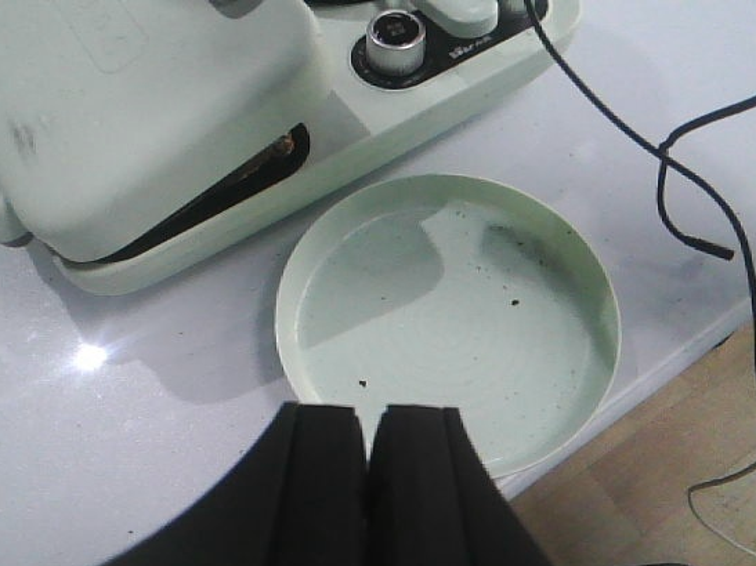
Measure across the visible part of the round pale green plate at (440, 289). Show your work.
Real size ≈ 18.3 cm
Opposite edges: (286, 268), (614, 364)
Size in the image = √((614 - 286)² + (364 - 268)²) = 342 px
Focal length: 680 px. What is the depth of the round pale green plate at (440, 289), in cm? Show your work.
Depth = focal length · real size / size in the image = 680 · 18.3 / 342 = 36.4 cm
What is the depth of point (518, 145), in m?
0.445
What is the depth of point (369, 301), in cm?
38.5
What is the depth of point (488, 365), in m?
0.367
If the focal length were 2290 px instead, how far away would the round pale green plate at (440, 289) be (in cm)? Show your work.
Depth = focal length · real size / size in the image = 2290 · 18.3 / 342 = 122.5 cm
